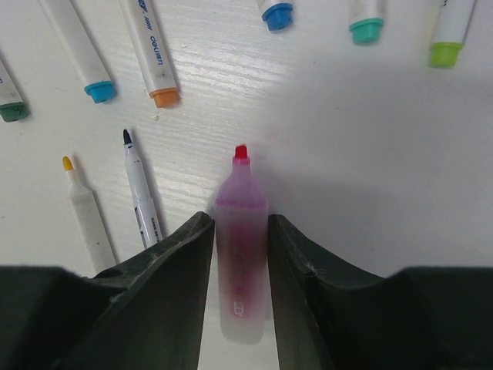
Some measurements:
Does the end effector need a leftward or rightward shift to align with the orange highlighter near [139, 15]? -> Left.
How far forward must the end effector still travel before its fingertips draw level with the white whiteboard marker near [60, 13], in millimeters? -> 61 mm.
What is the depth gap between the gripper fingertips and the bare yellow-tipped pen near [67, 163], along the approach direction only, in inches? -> 0.9 in.
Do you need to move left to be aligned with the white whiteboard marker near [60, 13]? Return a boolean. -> True
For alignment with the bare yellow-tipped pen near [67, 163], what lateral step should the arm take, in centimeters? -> Left by 8.8 cm.
